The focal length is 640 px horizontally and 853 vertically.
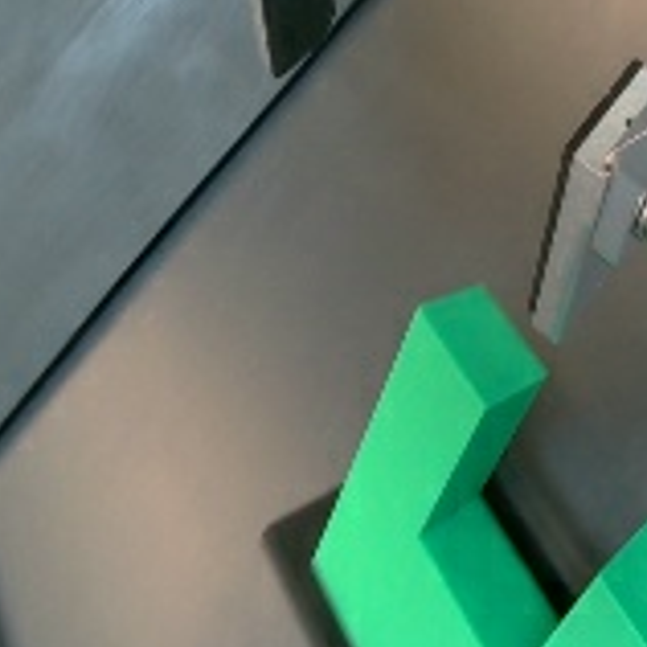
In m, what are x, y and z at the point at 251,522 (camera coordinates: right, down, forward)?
(-0.031, 0.066, 0.293)

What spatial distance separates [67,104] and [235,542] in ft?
0.600

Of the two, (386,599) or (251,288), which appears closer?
(386,599)

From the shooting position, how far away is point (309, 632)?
0.764 feet

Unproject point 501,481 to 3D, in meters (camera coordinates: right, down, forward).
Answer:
(0.058, 0.038, 0.205)

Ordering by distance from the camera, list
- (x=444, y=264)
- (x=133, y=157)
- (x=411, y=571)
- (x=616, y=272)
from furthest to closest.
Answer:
(x=133, y=157)
(x=444, y=264)
(x=616, y=272)
(x=411, y=571)

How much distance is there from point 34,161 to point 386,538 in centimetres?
23.7

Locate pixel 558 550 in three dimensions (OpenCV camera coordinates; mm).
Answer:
(73, 53, 194)

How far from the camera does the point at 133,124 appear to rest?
0.333 metres

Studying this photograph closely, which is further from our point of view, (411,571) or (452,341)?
(411,571)

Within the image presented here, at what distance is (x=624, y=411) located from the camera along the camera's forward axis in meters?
0.238

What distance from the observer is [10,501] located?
1.162ft

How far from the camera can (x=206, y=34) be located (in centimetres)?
32.6

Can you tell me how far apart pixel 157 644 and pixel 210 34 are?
221 mm

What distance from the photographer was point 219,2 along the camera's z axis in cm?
32.4

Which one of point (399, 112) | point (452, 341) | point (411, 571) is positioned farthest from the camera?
point (399, 112)

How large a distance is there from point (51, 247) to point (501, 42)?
0.241m

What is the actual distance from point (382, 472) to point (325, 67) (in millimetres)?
191

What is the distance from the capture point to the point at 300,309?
30.8cm

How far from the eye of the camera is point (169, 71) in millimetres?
329

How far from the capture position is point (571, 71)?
27.8 cm

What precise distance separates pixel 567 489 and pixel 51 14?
0.951 feet

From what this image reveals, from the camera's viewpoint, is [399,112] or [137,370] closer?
[399,112]
